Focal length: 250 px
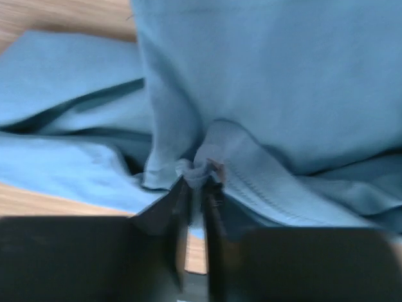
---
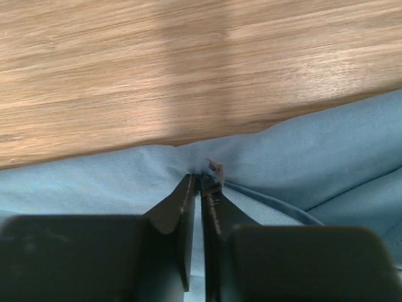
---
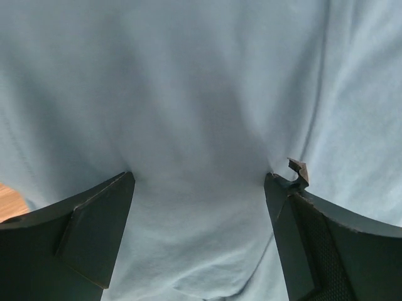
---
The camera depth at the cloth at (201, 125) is 14.5 centimetres.
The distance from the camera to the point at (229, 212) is 16.6 centimetres.
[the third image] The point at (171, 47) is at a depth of 13.3 centimetres.
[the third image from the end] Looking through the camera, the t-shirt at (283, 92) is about 14.0 centimetres away.
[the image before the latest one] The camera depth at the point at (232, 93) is 13.0 centimetres.
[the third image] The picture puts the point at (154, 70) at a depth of 13.5 centimetres.
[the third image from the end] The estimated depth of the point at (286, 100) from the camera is 14.2 centimetres.
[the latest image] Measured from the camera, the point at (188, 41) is 13.2 centimetres away.
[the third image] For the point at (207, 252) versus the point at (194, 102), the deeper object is the point at (207, 252).
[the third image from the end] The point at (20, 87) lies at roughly 13.7 centimetres from the camera.
